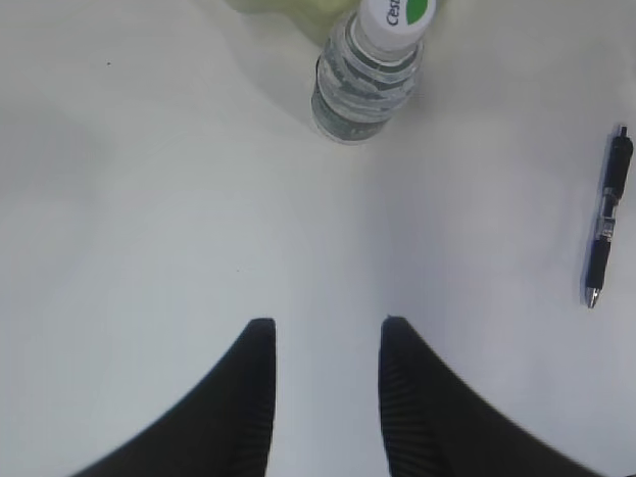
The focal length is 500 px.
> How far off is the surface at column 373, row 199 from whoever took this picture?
39.6 cm
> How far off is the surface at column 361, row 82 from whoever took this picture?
26.9 cm
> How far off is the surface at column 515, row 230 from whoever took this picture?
40.3 cm
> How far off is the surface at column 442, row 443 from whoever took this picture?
7.1 cm
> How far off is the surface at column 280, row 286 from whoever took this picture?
39.0 cm
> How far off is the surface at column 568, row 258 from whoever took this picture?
40.5 cm
